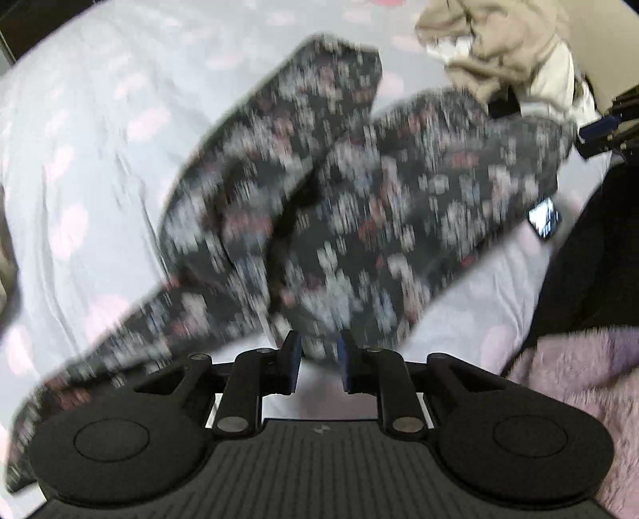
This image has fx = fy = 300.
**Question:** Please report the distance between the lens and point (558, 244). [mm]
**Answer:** Point (558, 244) sits about 338 mm away.

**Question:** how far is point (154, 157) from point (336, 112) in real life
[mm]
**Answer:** The distance is about 246 mm.

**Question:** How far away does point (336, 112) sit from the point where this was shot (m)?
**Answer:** Its depth is about 0.357 m.

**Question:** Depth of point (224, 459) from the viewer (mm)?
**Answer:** 49 mm or so.

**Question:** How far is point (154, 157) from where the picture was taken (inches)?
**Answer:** The camera is 12.8 in from point (154, 157).

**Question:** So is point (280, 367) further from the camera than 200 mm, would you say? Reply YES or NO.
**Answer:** NO

